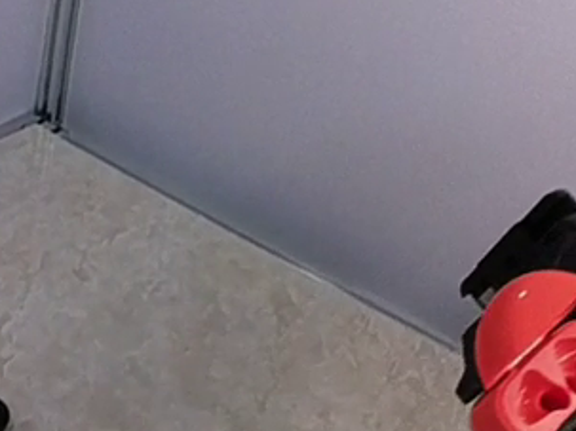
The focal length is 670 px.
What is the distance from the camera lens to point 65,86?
879mm

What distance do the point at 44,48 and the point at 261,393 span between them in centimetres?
54.8

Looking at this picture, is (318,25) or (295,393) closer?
(295,393)

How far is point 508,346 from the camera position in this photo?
0.164 m

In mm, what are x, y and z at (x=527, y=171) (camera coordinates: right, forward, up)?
(249, 669, 43)

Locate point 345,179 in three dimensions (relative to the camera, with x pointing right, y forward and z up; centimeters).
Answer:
(6.5, 76.1, 4.1)

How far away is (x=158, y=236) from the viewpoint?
72.1cm

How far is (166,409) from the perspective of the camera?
21.12 inches

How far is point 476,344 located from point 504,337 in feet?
0.063

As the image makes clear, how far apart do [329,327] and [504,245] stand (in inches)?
17.06

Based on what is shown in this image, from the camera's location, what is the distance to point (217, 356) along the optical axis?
604 millimetres

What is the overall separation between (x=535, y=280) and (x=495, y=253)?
0.093 metres

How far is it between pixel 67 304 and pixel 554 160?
50.0 cm

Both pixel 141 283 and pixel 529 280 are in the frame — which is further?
pixel 141 283

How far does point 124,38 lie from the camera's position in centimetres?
80.7

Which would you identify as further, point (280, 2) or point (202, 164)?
point (202, 164)

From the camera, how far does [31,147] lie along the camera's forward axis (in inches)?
31.01

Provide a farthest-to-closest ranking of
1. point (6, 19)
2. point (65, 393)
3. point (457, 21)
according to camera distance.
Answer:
1. point (6, 19)
2. point (457, 21)
3. point (65, 393)

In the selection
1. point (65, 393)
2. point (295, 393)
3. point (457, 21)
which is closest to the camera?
point (65, 393)

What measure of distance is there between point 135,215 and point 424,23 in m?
0.375

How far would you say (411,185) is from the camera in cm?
72.9

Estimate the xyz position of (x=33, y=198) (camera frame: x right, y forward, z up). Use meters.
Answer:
(-0.281, 0.706, 0.017)

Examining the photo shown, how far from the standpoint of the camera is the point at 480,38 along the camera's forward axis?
63.5cm
